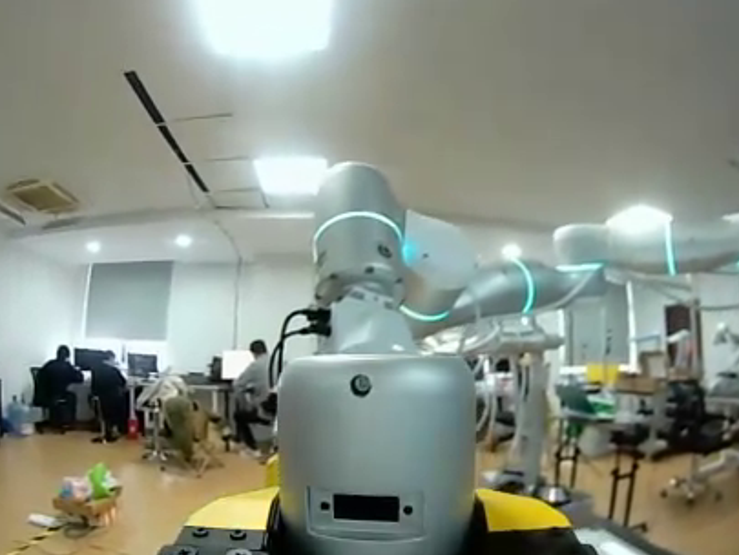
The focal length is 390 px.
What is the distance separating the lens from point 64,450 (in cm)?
285.1

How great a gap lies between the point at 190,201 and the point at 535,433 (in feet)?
12.042

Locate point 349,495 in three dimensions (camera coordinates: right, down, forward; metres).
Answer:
(-0.004, 0.044, 0.070)

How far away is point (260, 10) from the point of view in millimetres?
1415

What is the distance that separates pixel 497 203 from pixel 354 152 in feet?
5.325

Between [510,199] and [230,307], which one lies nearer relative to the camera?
[510,199]

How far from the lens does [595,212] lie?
12.004 feet

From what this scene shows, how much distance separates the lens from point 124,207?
3.518 m

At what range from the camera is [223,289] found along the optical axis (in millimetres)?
4845

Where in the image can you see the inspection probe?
(378, 424)

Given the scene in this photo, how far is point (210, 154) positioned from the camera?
109.31 inches

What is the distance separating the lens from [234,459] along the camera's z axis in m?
3.623

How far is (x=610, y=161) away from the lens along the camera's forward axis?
2.643 metres

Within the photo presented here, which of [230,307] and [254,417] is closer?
[254,417]

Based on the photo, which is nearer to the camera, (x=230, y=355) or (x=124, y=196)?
(x=124, y=196)

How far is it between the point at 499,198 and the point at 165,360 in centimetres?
439.5

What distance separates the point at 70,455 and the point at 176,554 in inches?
171.31

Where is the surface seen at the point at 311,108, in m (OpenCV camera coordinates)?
(-0.384, -1.114, 2.347)
